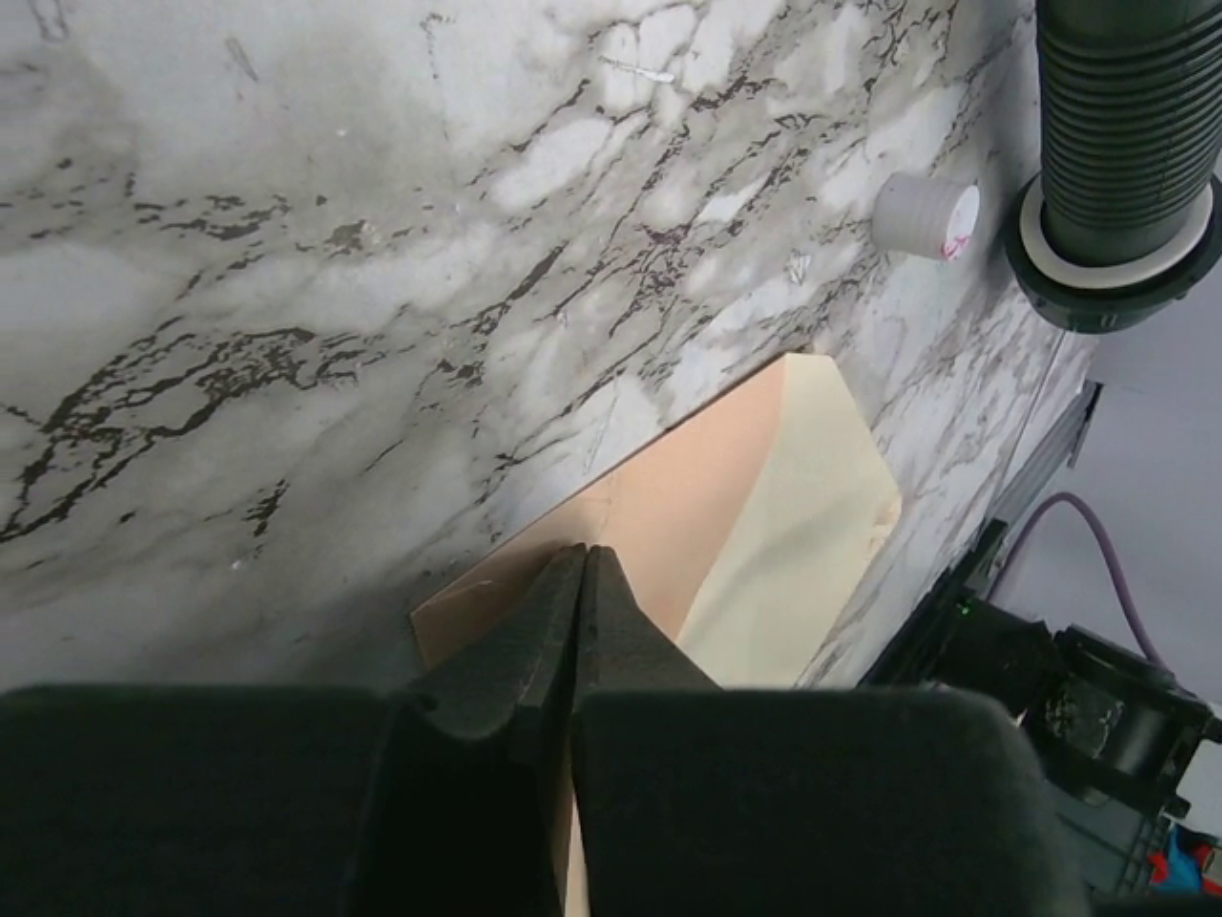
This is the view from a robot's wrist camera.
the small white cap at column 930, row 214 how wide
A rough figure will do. ~2 cm.
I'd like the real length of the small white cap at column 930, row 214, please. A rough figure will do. ~3 cm.
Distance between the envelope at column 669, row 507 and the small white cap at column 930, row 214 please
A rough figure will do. ~10 cm.
